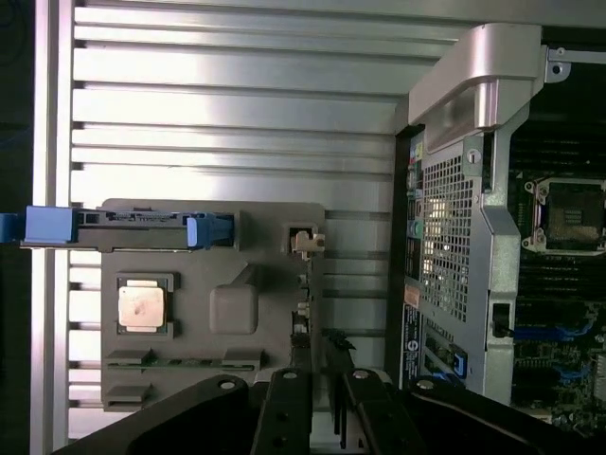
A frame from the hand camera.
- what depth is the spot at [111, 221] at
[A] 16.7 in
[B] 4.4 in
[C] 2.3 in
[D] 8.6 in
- D
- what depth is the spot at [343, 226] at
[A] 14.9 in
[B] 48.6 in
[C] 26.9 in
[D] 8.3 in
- A
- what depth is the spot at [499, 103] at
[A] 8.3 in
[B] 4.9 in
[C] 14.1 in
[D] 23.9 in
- A
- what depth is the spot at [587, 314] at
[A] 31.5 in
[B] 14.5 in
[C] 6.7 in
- B
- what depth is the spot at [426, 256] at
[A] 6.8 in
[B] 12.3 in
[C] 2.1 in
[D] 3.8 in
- B
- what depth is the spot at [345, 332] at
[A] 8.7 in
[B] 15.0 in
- B
